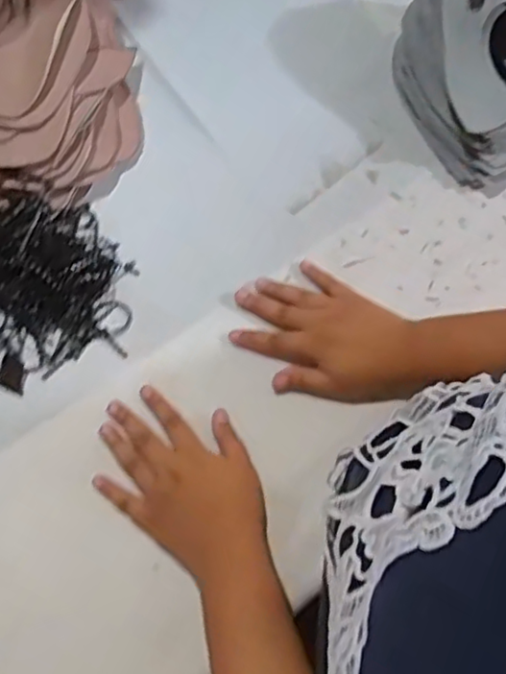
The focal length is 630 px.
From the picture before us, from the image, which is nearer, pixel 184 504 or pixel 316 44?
pixel 184 504

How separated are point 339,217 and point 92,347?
0.807 feet

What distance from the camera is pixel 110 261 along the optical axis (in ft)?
1.792

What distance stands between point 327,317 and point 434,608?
12.45 inches

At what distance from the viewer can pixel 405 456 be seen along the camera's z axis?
1.081ft

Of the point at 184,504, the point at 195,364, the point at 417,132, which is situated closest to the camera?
the point at 184,504

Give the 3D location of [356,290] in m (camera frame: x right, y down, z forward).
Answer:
(0.091, -0.043, 0.549)

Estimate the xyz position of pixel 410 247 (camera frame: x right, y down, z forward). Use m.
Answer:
(0.143, -0.083, 0.564)

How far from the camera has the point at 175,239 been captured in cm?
56.5

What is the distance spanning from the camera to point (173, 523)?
457 millimetres

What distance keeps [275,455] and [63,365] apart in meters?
0.190

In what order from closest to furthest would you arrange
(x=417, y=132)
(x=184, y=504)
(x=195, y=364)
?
(x=184, y=504) → (x=195, y=364) → (x=417, y=132)

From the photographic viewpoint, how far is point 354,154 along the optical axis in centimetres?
58.3

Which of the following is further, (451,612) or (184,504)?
(184,504)

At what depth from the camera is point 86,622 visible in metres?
0.496

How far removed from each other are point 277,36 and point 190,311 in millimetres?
307

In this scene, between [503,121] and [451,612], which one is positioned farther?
[503,121]

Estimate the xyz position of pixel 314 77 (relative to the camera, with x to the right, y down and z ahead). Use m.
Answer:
(0.062, -0.262, 0.608)

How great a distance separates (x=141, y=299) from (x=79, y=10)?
0.945ft

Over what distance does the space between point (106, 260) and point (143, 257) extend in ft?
0.109

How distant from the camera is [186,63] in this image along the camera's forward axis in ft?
2.028

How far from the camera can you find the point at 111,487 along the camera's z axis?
1.629ft

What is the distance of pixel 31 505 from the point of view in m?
0.509
